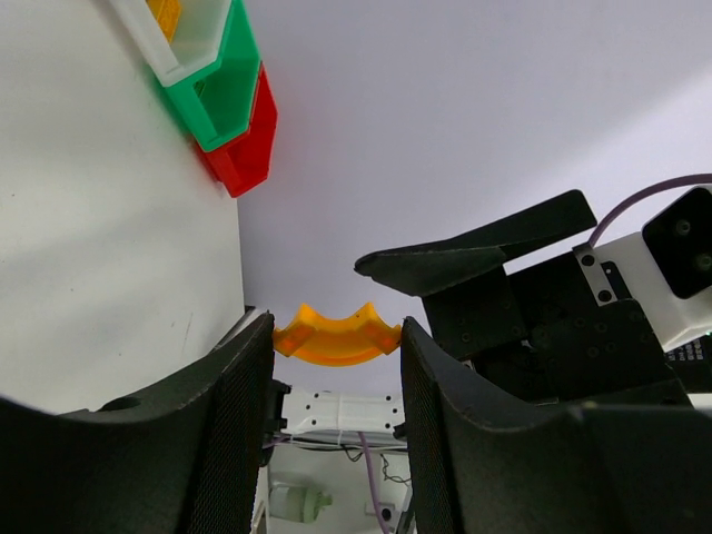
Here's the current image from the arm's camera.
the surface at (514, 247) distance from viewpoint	20.8 cm
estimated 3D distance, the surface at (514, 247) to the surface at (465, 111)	62.7 cm
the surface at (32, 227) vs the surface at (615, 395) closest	the surface at (615, 395)
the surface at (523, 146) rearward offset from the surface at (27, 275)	42.2 cm
